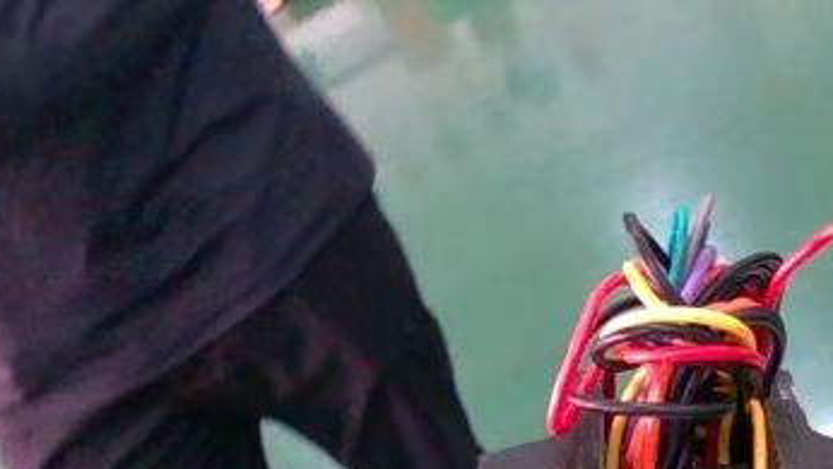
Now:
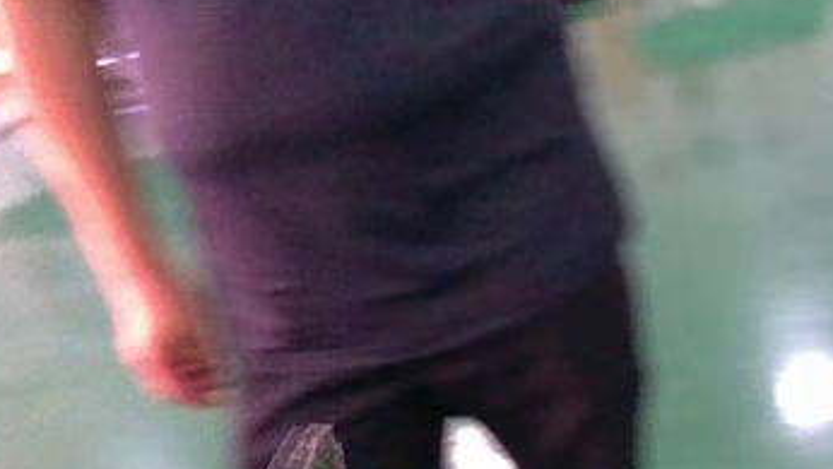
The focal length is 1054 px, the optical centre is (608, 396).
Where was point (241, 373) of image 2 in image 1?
out of view
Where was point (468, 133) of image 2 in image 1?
[146, 114]
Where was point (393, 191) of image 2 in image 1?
[83, 196]
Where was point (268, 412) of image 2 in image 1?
out of view
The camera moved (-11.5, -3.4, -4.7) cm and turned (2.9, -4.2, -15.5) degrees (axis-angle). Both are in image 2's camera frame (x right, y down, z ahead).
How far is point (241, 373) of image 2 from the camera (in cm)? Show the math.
In image 1: out of view, so can't triangulate
Depth by eye: about 100.4 cm
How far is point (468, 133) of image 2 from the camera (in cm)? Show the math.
In image 1: (146, 114)
Lens distortion: small
Corrected for the turn = (146, 114) rotated by (-2.9, 4.2, 15.5) degrees = (321, 78)
Shift in x = 321 - 468 = -147 px
Pixels from centre = 321 - 608 = -287 px
Depth = (focal length * move right - pixels from centre * move ahead) / shift = (1054 * (-11.5) - (-287) * (-4.7)) / (-147) = (-12121 - 1348.9) / (-147) = -13469.9 / (-147) = 91.6 cm
